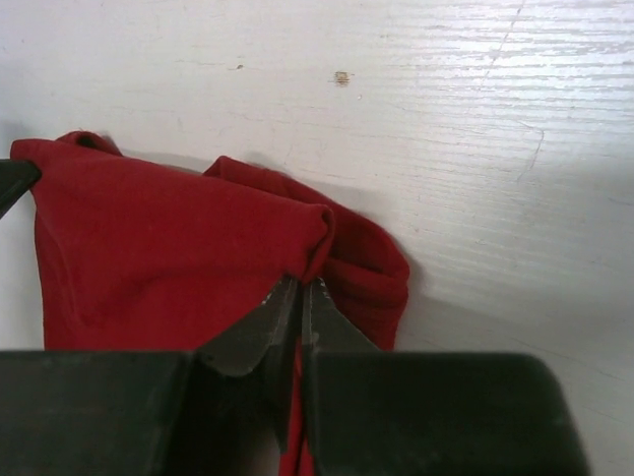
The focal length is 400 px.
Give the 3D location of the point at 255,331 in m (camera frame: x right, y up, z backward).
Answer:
(-0.014, -0.022, -0.092)

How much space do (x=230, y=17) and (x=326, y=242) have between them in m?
0.114

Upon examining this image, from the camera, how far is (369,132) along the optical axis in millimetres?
153

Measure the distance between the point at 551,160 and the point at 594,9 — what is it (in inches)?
1.60

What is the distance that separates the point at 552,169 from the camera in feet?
0.396

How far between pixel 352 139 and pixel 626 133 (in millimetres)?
87

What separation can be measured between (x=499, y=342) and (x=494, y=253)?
3.2 cm

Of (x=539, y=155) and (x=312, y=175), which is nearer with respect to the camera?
(x=539, y=155)

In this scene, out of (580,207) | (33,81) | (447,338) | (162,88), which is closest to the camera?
(580,207)

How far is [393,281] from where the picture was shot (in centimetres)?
15.5

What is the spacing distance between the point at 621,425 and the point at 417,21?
146mm

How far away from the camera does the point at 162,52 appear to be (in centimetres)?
21.2

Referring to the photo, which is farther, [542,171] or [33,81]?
[33,81]

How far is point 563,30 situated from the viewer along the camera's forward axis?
0.113 m

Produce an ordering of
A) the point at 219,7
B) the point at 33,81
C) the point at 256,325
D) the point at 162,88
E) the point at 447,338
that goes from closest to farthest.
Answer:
the point at 256,325
the point at 447,338
the point at 219,7
the point at 162,88
the point at 33,81

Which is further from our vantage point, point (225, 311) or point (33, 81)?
point (33, 81)

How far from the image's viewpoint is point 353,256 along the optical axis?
16.6 cm

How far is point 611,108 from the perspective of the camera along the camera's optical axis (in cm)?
11.0

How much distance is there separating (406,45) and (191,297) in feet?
0.506

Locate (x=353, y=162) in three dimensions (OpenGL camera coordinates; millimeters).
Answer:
(14, 30, -159)

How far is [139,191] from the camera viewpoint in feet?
0.695

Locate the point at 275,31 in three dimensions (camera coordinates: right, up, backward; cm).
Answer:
(-1.7, 8.7, -16.8)

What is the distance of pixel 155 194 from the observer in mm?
205
